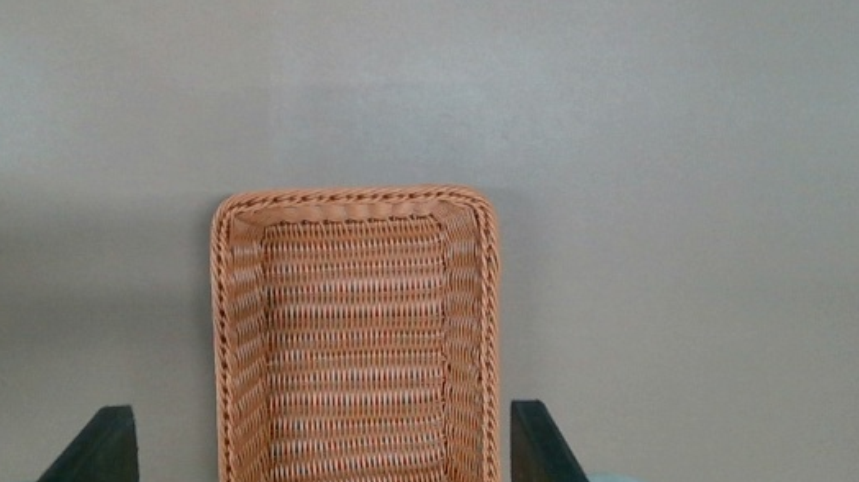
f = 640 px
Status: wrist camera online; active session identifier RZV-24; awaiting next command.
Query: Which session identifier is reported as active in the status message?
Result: RZV-24
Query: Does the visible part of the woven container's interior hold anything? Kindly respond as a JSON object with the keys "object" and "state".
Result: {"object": "woven container", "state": "empty"}
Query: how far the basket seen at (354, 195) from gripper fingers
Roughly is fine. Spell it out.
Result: three hundred seventy-five millimetres
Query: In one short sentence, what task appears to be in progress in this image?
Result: A gripper appears to be positioned over a woven basket, possibly to place something in it or pick it up.
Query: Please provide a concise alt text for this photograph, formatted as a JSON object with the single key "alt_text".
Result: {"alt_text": "Overhead view of a brown woven container on a plain grey surface, with dark gripper fingers at the lower edge."}
